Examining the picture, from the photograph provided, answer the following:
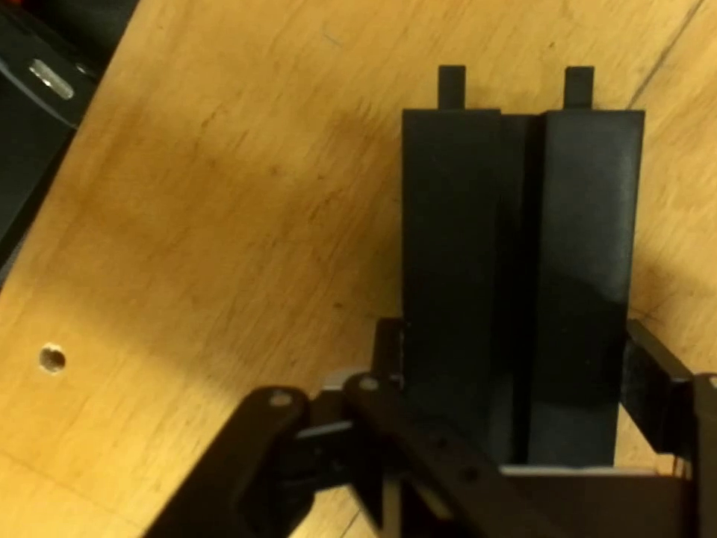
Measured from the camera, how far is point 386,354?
0.137 metres

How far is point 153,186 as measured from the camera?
18.3 cm

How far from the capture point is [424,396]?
0.156m

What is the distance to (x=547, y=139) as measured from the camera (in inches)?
5.46

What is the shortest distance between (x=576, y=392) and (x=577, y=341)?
1.5 cm

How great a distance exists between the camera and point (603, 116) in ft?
0.444

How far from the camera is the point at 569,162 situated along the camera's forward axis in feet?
0.456

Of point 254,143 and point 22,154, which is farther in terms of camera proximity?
point 22,154

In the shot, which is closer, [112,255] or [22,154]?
[112,255]

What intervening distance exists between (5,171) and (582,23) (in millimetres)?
263

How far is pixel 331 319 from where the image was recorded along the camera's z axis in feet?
0.603

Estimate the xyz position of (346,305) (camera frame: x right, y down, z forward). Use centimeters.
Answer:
(-0.4, 1.2, 18.2)

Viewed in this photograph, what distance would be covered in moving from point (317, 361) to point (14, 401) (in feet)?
0.351

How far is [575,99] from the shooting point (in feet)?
0.471

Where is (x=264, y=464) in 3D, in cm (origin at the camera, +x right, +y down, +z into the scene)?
(-1.6, 3.4, 9.6)

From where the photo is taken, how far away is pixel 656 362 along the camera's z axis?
12.8 cm

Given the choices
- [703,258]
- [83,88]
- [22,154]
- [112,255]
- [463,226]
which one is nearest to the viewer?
[463,226]

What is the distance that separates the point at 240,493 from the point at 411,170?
0.089 m

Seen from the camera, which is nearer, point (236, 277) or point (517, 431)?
point (517, 431)

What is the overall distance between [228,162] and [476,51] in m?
0.085

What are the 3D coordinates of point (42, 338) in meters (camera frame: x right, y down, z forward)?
(-0.106, 0.024, 0.197)

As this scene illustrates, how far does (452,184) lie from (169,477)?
14.4 cm

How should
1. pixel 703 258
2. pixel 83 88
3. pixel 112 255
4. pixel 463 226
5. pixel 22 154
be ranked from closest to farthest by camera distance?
pixel 463 226, pixel 703 258, pixel 112 255, pixel 83 88, pixel 22 154
